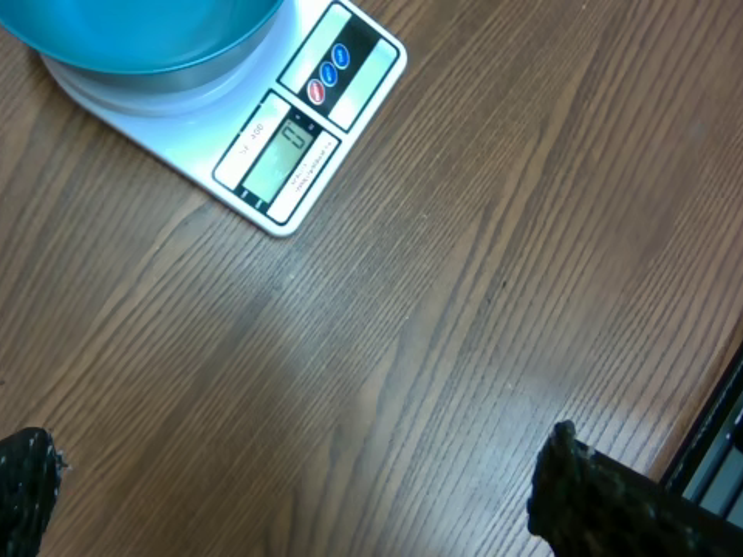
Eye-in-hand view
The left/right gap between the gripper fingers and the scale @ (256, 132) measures 2.9 centimetres to the left.
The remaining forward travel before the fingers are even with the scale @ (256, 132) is 24.7 centimetres.
